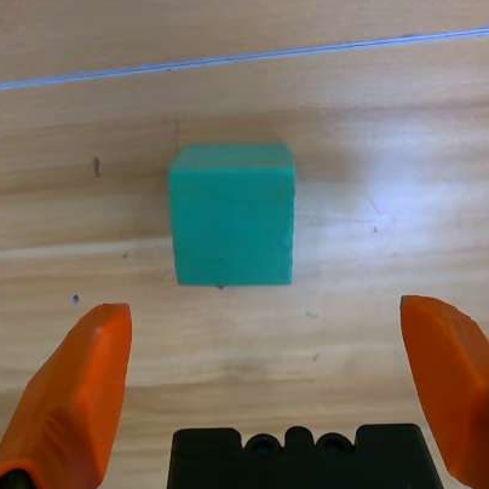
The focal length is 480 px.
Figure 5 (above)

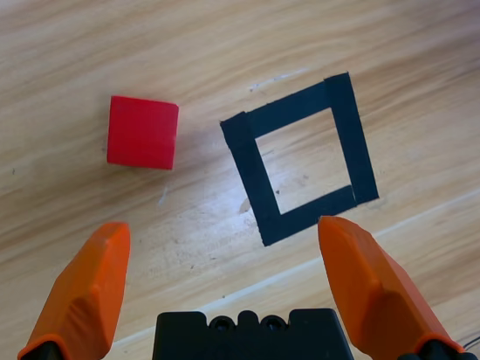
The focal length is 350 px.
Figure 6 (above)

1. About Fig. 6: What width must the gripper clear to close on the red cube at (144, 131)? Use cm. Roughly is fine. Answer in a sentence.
A gripper closing on the red cube at (144, 131) needs an opening of about 4 cm.
